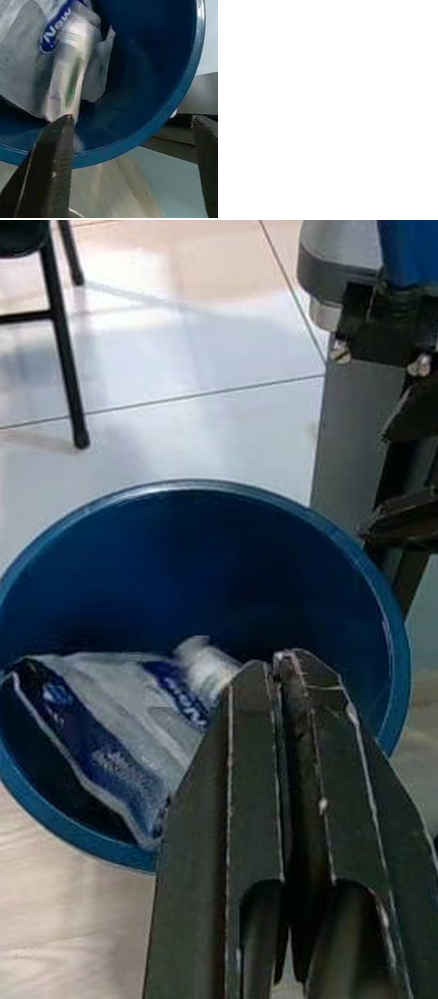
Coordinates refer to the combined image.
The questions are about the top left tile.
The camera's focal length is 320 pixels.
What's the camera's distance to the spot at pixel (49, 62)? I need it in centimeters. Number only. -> 43.6
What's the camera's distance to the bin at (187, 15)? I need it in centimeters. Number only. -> 34.3
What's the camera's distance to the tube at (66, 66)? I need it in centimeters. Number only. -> 38.9
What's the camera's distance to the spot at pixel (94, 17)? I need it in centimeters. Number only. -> 40.3
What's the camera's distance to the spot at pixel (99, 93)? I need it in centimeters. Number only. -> 53.7
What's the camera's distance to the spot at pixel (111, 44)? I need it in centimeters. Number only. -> 52.5
